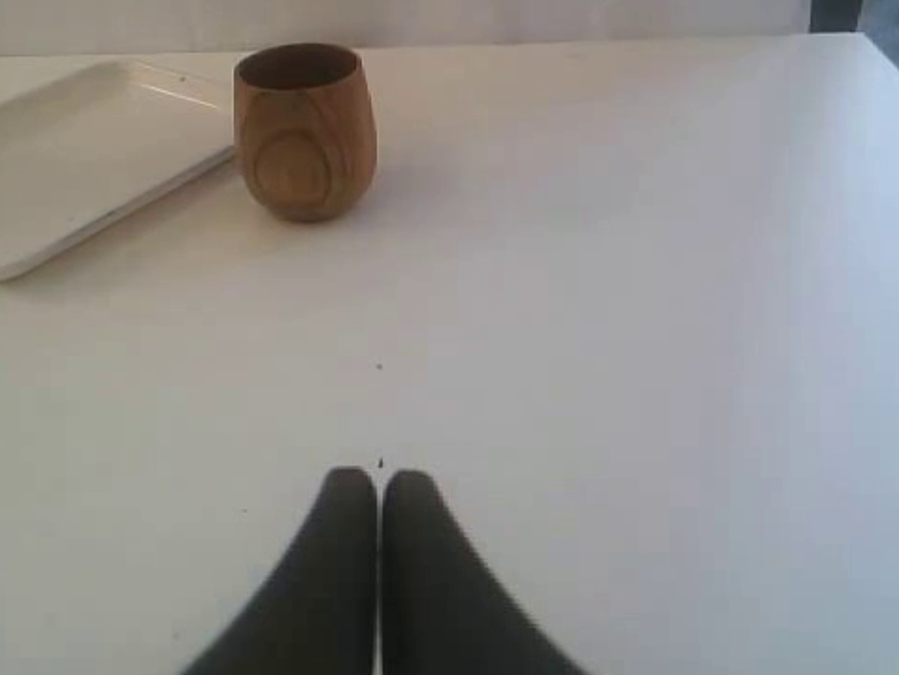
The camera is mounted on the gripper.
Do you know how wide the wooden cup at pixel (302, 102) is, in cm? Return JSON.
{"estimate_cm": 6.9}

